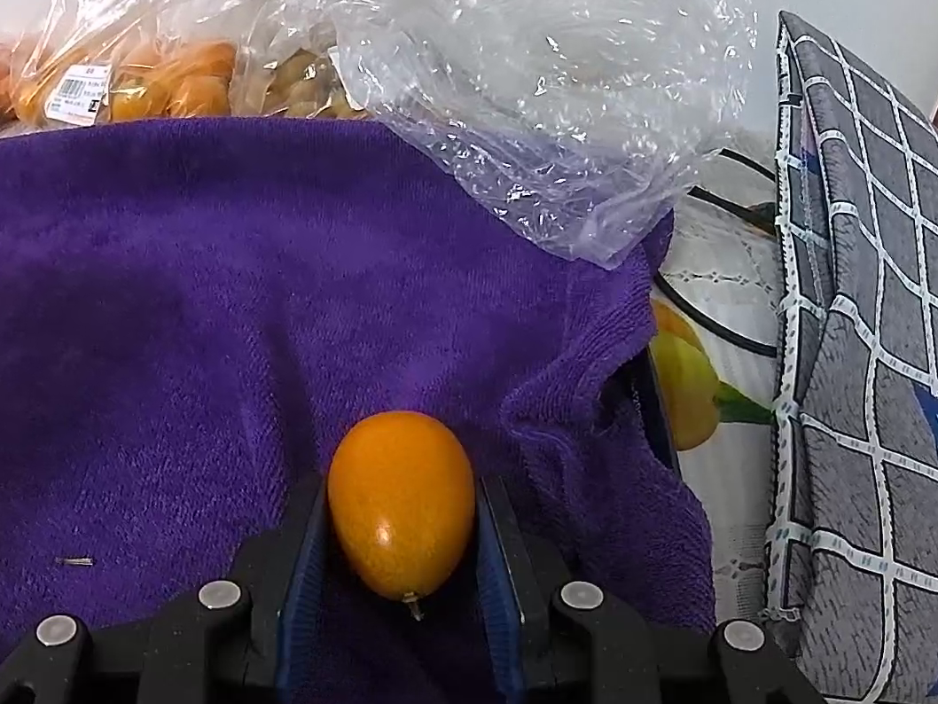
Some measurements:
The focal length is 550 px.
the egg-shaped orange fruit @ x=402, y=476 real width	2.9 centimeters
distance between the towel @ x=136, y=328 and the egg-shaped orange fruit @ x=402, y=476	10.8 centimeters
